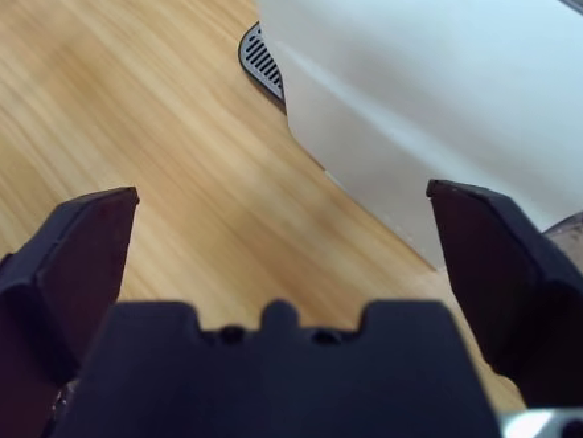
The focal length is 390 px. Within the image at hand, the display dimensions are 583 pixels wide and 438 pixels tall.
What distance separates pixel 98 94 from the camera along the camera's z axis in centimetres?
37.2

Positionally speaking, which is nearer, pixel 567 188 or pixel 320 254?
pixel 567 188

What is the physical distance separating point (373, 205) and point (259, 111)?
0.137 metres

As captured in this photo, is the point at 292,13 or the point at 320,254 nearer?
the point at 292,13

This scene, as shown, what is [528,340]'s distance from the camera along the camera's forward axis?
83mm

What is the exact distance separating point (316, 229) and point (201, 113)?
15.3 centimetres

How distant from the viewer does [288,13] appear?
19.8 cm

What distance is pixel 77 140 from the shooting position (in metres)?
0.361

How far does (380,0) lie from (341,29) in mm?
26

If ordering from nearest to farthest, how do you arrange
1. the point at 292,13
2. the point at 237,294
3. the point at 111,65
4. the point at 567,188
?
the point at 567,188, the point at 292,13, the point at 237,294, the point at 111,65

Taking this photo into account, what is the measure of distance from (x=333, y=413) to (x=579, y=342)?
0.175 feet

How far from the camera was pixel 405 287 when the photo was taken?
31.7 centimetres

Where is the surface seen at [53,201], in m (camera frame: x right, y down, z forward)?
(-0.216, -0.016, 0.348)

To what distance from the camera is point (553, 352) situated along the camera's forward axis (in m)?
0.078

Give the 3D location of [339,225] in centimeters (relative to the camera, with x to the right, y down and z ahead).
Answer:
(4.0, 0.5, 33.1)

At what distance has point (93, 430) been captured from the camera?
0.142 ft

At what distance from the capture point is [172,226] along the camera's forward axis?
338 mm

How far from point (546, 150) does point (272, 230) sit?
0.218 meters

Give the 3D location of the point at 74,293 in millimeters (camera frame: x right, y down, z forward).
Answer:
(-46, 16, 82)

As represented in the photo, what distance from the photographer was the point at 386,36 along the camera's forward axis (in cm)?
16.4

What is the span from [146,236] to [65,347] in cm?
27.0

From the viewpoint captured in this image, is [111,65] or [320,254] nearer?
[320,254]

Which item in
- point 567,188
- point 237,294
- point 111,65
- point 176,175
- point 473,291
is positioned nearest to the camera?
point 473,291
